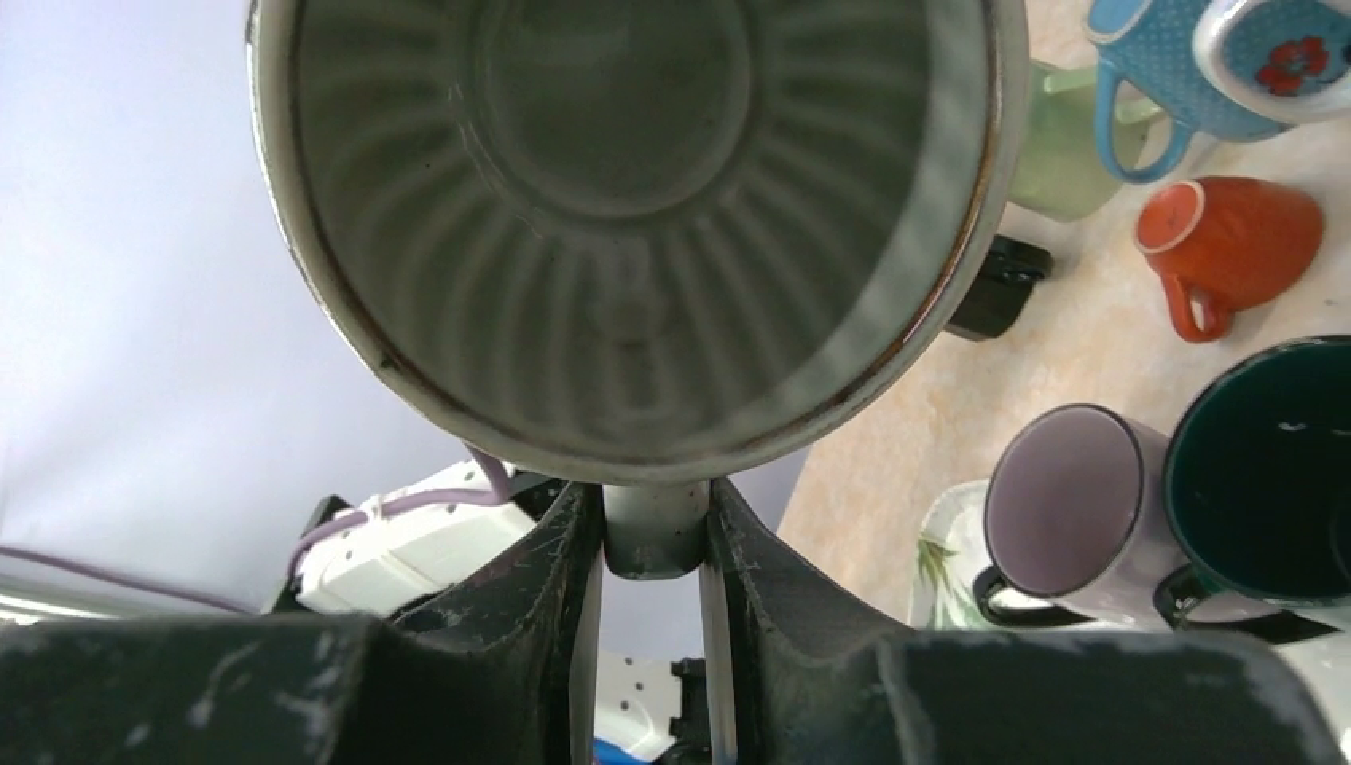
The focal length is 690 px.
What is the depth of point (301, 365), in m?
0.74
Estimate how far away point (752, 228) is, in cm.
11.7
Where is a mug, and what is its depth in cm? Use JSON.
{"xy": [1278, 70], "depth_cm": 31.9}
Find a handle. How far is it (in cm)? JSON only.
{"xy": [1283, 628], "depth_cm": 25.6}
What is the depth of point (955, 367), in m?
0.57
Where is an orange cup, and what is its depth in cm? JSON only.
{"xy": [1225, 230], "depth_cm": 31.8}
